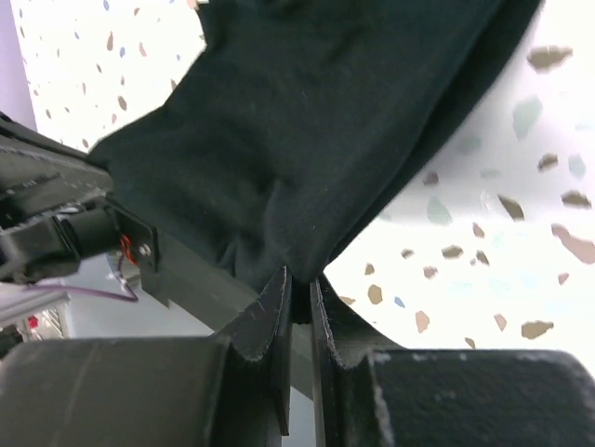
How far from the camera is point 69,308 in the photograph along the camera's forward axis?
78.7cm

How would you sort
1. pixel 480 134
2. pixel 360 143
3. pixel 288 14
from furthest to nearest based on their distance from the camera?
pixel 288 14
pixel 360 143
pixel 480 134

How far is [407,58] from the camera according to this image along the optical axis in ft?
0.713

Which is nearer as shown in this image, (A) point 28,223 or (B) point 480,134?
(B) point 480,134

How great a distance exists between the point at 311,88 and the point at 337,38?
0.119 ft

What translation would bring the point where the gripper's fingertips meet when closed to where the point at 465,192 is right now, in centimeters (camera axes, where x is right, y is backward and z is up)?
(10.2, -8.0, 4.1)

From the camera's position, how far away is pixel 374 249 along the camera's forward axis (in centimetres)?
28.2

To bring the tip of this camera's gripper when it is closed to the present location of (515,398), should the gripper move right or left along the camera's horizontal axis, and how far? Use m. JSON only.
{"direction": "right", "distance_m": 0.019}

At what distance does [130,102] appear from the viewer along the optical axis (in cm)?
42.4

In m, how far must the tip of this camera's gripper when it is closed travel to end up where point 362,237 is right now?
0.145

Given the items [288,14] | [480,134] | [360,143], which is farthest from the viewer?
[288,14]

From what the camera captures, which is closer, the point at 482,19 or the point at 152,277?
the point at 482,19

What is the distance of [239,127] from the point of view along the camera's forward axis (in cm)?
29.2

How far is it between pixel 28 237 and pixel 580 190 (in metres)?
0.505

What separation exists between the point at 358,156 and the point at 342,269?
0.107m

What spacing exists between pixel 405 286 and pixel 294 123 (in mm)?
148

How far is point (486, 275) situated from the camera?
0.776 feet

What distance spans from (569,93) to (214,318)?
39.7 centimetres

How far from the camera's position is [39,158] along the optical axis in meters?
0.240

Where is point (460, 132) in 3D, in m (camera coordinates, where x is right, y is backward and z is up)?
(0.095, -0.221, 0.059)

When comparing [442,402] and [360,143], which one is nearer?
[442,402]

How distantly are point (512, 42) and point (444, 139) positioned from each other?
59 millimetres

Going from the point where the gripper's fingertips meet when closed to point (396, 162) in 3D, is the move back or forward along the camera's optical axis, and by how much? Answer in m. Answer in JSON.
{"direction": "forward", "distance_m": 0.072}

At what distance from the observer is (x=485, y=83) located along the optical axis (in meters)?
0.202

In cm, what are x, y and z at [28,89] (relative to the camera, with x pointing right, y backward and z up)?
(-46.2, -60.3, 23.3)

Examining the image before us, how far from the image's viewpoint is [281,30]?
268 millimetres

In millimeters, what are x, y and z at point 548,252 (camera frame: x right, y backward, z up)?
(142, -211, -14)
